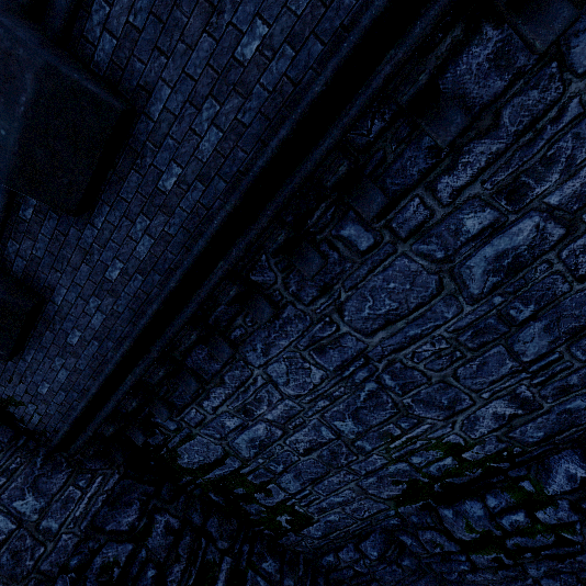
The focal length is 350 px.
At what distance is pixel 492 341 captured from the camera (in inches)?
188

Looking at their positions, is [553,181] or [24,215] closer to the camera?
[553,181]

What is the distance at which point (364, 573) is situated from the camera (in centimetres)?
758

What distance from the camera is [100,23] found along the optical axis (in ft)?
10.3

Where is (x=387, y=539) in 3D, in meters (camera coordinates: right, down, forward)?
(1.94, 5.09, 7.21)

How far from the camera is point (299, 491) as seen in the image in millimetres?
7011

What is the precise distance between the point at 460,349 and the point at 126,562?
6.77 metres

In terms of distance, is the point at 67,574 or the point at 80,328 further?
the point at 67,574

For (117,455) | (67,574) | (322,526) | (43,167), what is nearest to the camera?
(43,167)

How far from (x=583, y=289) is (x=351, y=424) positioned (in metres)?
3.69

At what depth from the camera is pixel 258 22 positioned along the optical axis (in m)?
3.00

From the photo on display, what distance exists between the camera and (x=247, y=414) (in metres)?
6.11

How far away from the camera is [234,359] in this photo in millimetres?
5531

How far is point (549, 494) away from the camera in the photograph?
5.51 m

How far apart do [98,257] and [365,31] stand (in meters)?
3.75

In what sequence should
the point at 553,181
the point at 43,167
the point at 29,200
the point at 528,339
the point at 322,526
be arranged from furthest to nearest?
the point at 322,526
the point at 528,339
the point at 29,200
the point at 553,181
the point at 43,167

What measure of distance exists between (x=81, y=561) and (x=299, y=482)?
4021 mm

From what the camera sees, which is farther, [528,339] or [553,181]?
[528,339]

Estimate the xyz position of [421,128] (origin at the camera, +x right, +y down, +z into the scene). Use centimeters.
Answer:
(131, -167, 367)

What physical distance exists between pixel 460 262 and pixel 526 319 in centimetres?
120

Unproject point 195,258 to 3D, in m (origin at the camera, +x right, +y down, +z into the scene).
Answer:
(-1.15, -0.40, 4.11)

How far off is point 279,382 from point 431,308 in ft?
8.47

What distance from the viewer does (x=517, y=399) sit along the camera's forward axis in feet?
17.0
